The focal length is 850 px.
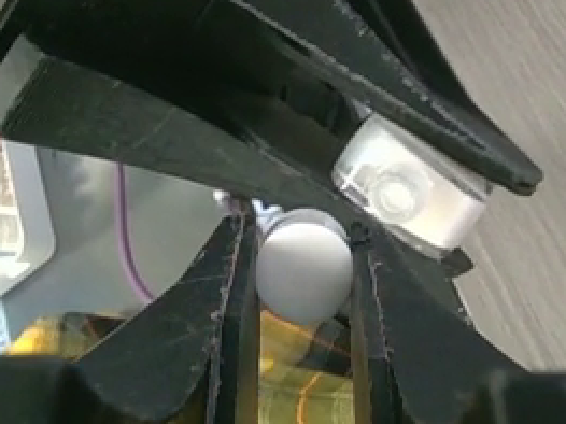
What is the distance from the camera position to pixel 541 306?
1.685ft

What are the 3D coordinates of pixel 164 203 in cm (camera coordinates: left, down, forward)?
(10.2, -0.9, 73.9)

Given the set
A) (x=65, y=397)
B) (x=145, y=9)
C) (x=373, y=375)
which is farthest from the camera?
(x=145, y=9)

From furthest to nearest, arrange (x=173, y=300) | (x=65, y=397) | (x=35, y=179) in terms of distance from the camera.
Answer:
(x=35, y=179) > (x=173, y=300) > (x=65, y=397)

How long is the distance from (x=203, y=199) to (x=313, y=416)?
23.7 cm

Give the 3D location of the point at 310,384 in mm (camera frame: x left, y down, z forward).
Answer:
(-18, 108, 544)

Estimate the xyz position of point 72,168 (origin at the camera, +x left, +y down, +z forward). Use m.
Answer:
(0.203, -0.043, 0.826)

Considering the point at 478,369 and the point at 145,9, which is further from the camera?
the point at 145,9

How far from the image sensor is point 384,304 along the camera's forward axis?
99mm

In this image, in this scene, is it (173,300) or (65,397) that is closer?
(65,397)

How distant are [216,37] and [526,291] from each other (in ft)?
1.180

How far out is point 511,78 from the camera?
0.535 m

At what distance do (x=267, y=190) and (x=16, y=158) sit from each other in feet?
2.222

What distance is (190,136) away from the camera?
0.196 metres

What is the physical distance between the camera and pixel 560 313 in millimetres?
505

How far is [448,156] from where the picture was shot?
0.660 feet

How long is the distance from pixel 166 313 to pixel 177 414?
0.142ft

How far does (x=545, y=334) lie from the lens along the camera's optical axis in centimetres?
51.0

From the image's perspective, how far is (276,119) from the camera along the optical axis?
0.229m

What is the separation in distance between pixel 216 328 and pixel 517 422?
0.196ft

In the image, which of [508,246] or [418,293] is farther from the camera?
[508,246]

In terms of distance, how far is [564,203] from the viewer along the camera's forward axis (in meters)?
0.508
